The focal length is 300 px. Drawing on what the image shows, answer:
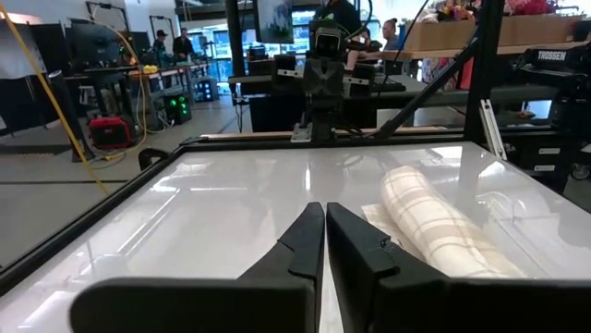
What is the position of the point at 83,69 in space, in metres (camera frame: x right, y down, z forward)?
(-2.664, -1.244, 3.674)

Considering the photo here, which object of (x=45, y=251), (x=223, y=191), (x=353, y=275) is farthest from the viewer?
(x=223, y=191)

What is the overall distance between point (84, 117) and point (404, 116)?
4.46 meters

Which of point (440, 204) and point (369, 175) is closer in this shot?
point (440, 204)

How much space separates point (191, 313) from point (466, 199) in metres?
0.52

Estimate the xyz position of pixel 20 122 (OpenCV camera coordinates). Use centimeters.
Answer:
(-412.6, -70.7, 440.4)

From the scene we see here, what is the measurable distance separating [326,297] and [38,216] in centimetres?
308.7

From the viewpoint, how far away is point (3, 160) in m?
3.94

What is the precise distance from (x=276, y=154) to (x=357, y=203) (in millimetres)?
310

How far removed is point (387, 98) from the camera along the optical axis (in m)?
1.12

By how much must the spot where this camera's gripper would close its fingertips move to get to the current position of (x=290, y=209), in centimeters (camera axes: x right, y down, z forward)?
(-2.2, 4.5, 37.9)

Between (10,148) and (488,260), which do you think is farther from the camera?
(10,148)

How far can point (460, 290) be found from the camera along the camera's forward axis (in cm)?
3.5

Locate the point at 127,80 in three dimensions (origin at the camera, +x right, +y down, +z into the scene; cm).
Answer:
(-227.8, -120.5, 397.2)

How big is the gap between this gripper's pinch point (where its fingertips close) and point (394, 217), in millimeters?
262

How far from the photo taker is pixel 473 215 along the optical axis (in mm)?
421

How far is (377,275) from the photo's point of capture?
0.06 meters

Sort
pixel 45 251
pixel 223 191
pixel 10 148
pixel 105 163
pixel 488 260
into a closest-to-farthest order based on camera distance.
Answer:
pixel 488 260, pixel 45 251, pixel 223 191, pixel 105 163, pixel 10 148

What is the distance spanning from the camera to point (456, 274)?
0.24 m

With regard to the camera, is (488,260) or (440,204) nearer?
(488,260)

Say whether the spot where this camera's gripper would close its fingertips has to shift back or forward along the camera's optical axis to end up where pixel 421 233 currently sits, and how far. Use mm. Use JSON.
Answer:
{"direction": "forward", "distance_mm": 186}

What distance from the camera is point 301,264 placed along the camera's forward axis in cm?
6.4

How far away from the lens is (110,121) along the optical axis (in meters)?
3.83

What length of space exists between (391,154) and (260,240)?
42.4 centimetres

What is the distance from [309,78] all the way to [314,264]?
0.53 meters

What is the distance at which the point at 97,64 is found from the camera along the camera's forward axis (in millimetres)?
3778

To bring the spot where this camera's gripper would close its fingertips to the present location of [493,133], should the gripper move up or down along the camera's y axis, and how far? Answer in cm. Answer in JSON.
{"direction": "up", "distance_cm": 9.9}
